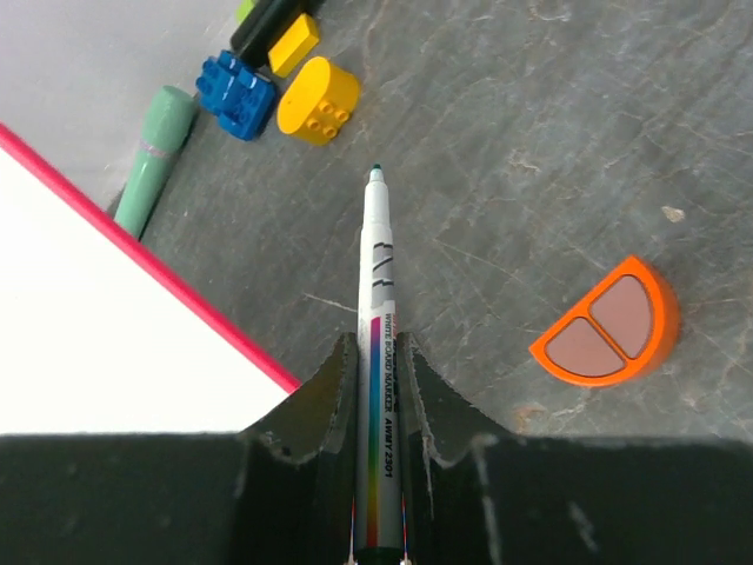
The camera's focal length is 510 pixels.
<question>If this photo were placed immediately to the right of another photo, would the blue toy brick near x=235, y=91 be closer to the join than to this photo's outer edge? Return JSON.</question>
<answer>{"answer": "yes"}</answer>
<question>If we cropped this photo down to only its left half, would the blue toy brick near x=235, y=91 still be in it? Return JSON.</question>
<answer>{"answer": "yes"}</answer>
